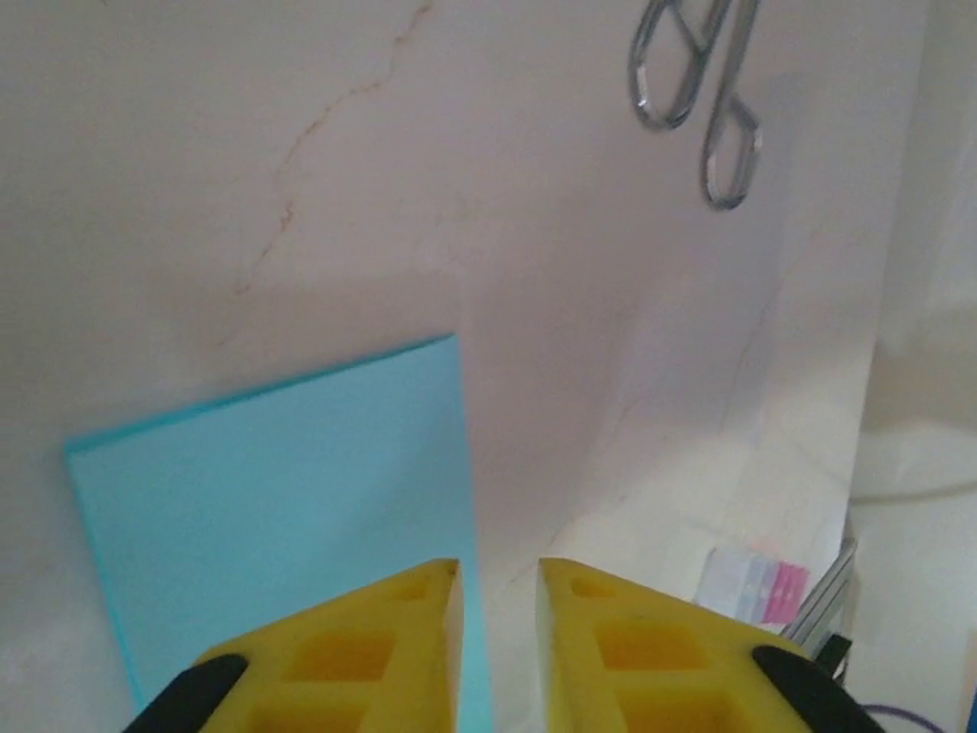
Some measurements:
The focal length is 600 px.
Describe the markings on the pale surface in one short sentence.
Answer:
Thin, reddish-brown, crack-like lines run across it.
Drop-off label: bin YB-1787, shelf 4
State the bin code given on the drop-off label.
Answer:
YB-1787
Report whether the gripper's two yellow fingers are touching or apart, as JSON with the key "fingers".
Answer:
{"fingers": "apart"}
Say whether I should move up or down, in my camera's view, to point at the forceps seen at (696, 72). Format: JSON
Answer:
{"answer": "up"}
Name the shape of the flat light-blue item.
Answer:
Square or nearly square
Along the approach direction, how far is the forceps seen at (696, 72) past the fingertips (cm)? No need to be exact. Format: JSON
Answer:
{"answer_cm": 20}
